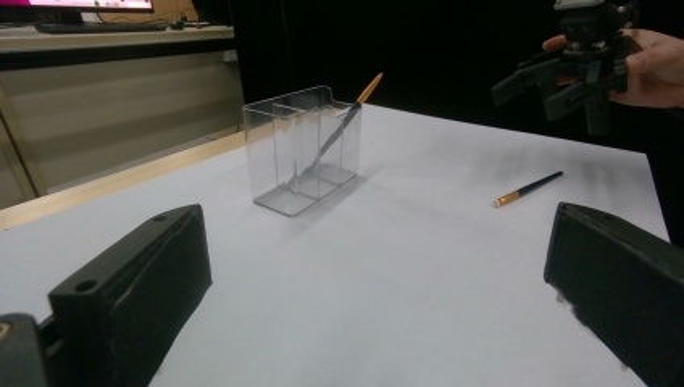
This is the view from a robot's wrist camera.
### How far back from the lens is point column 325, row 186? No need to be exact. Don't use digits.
Thirty-seven centimetres.

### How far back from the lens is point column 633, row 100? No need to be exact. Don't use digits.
Forty centimetres.

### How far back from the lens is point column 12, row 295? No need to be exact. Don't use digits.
Twenty-four centimetres.

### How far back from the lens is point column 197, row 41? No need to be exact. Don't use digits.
One hundred twenty-six centimetres.

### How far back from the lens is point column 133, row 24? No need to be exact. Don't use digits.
One hundred fifty-two centimetres.

